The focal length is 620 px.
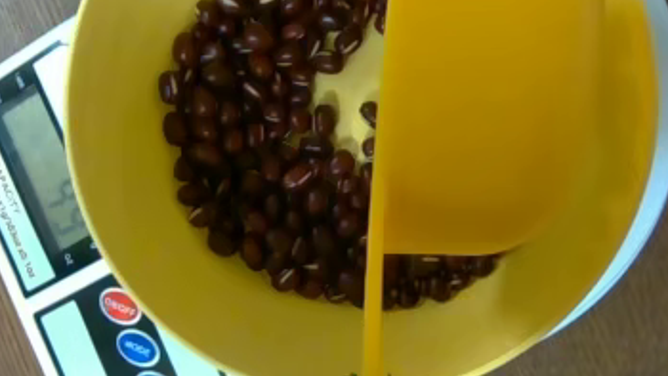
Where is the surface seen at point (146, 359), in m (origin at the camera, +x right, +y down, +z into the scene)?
(-0.058, 0.054, 0.198)

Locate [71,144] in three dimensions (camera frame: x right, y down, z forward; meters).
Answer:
(-0.055, -0.009, 0.135)

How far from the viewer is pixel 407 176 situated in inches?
3.81

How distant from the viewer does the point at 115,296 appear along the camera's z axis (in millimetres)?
201

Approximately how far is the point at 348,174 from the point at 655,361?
0.117 m

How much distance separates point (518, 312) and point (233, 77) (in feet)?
0.294

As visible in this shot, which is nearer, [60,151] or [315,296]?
[315,296]

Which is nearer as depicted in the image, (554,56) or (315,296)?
(554,56)

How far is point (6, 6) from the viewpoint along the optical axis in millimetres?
232

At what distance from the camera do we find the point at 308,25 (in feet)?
0.533

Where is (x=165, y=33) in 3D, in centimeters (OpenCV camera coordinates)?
(-4.0, -3.7, 15.2)

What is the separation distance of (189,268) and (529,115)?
8.6 centimetres

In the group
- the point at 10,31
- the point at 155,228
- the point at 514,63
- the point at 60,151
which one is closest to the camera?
the point at 514,63

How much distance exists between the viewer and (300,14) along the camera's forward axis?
16.1cm

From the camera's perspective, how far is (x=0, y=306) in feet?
0.756

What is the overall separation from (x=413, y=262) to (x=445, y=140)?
0.062 m

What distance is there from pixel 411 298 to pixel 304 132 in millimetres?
51

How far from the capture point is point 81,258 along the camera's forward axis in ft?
0.671

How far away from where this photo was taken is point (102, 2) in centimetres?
13.7

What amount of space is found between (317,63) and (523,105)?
0.255ft

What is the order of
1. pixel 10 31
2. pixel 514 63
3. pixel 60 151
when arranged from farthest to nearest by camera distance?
pixel 10 31
pixel 60 151
pixel 514 63

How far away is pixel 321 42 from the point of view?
16.3cm

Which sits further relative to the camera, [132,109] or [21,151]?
[21,151]
